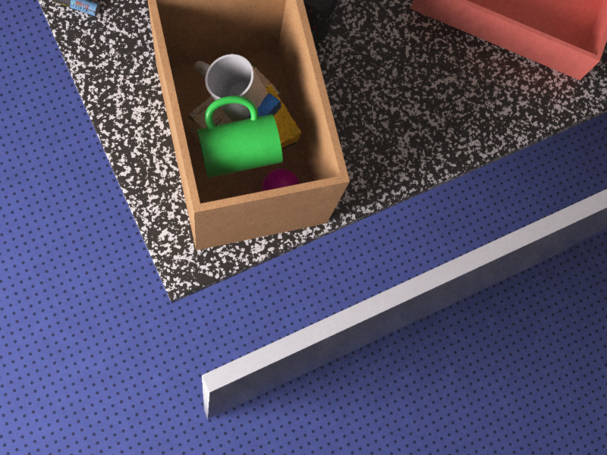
farther from camera: point (586,365) than the mug at (233,83)? Format: JSON -> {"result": true}
Assess if point (599,18) is at a larger distance from the camera than point (266,104). Format: JSON -> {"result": true}
How far does point (212,236) lie from the point of view of this shot in cm? Format: JSON -> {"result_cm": 122}
If I'm looking through this camera, how far away is point (237,40) in cm? Format: JSON -> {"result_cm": 131}
